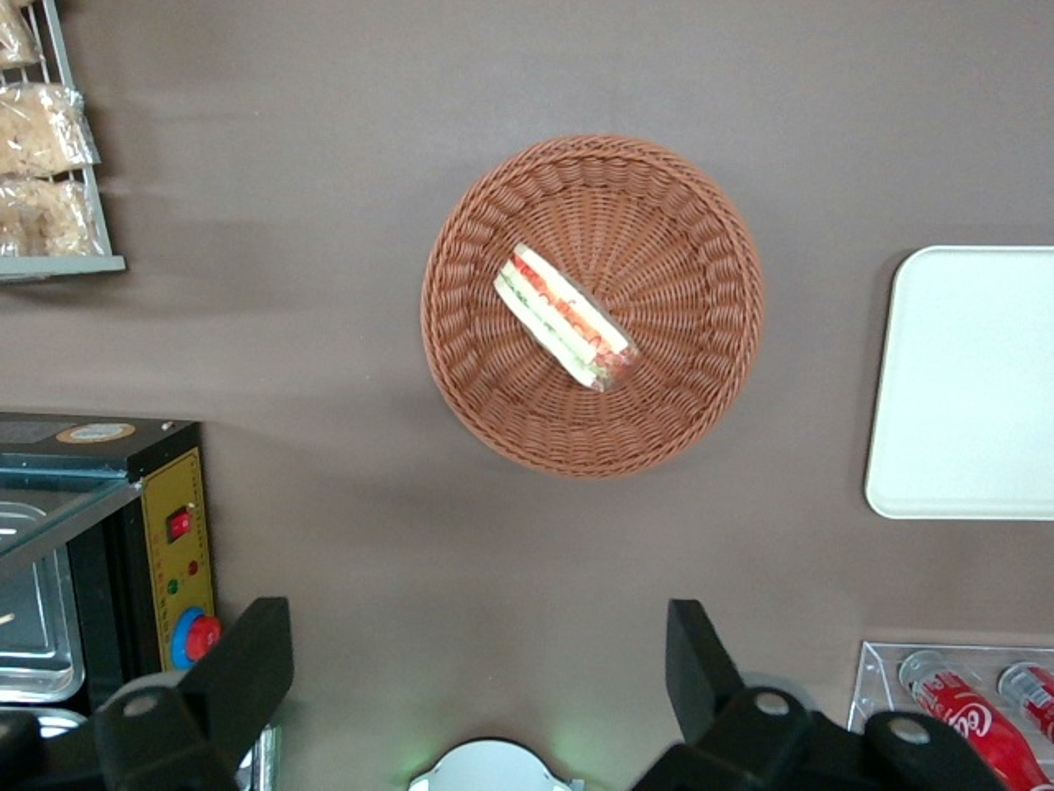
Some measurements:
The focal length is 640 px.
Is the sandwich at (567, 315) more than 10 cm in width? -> no
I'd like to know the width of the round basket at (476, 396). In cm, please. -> 29.1
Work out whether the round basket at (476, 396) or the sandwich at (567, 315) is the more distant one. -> round basket
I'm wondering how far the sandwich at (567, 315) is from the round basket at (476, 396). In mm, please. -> 130
